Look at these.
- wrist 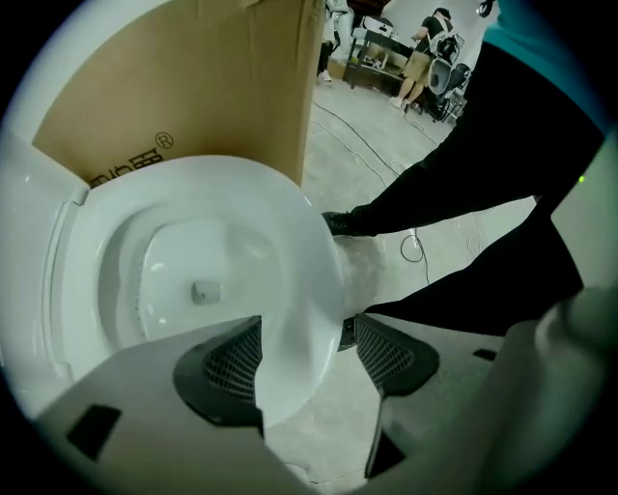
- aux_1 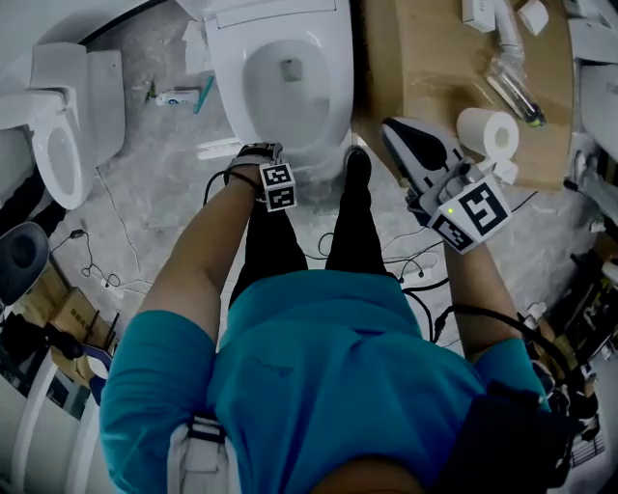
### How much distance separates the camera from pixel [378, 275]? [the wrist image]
0.589 metres

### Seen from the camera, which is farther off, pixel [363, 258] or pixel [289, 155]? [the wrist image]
pixel [363, 258]

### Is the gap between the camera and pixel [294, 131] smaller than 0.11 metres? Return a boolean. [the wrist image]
false

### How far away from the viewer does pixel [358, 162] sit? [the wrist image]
0.782 metres

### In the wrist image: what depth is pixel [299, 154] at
0.255 metres

